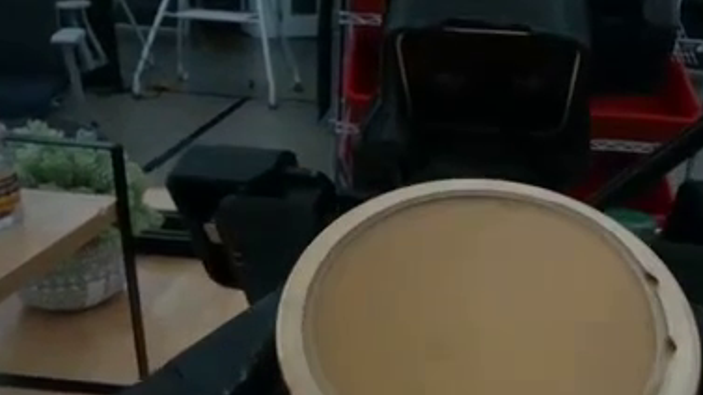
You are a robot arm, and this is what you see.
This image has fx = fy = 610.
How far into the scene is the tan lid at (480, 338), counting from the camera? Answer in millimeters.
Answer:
84
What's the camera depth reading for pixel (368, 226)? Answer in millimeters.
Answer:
95
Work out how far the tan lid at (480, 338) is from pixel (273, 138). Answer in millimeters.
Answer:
3770
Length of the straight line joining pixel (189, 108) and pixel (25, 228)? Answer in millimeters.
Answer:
4336
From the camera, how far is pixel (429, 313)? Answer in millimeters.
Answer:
87
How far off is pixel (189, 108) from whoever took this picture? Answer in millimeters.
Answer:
4516
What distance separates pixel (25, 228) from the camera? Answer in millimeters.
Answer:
340
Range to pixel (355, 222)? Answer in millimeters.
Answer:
95
